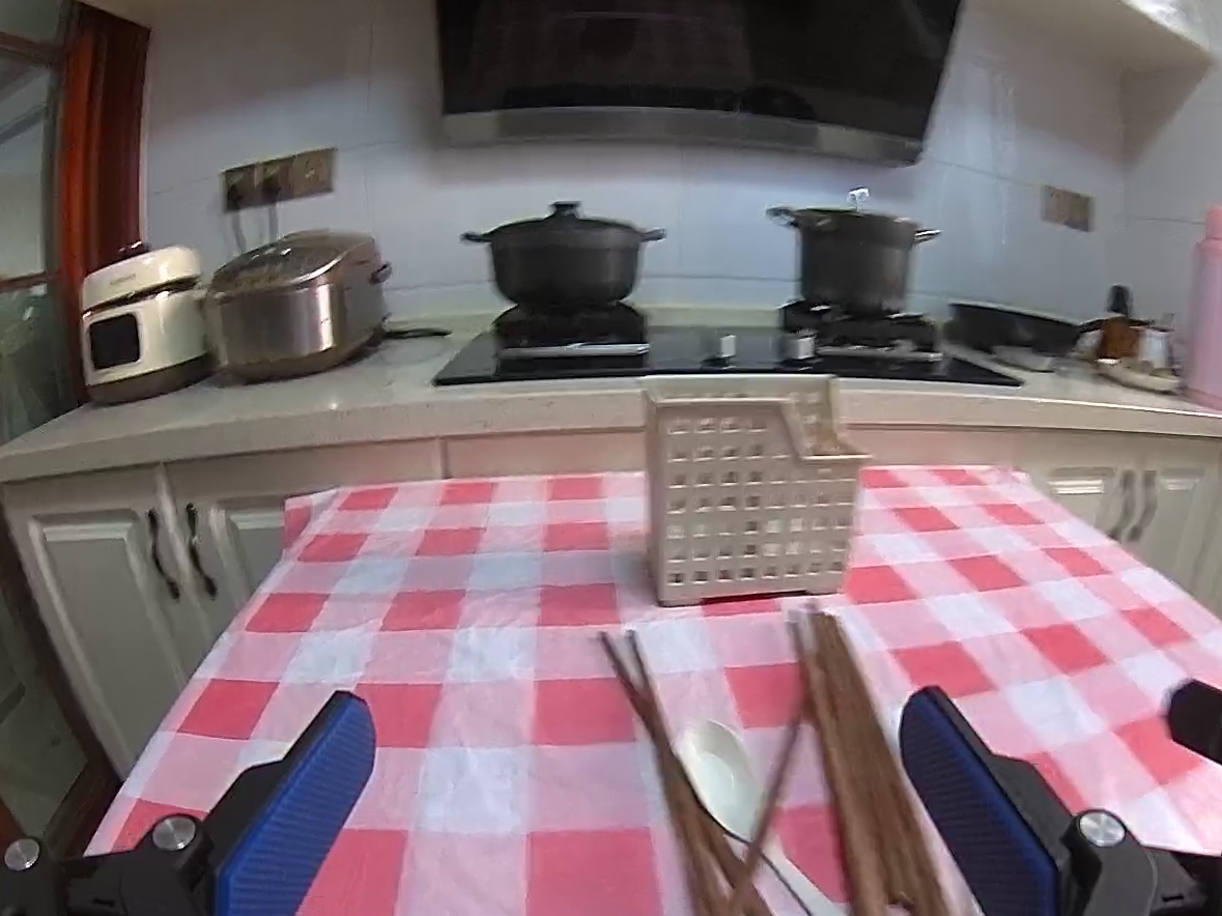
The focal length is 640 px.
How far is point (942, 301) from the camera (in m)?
1.248
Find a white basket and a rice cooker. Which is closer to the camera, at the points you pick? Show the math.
White basket: pixel (752, 479), depth ≈ 41.6 cm
Rice cooker: pixel (142, 315), depth ≈ 73.6 cm
Comparison: 41.6 < 73.6
Answer: white basket
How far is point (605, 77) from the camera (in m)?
0.890
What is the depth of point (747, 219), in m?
1.148
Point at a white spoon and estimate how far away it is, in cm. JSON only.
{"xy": [718, 765], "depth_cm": 28.7}
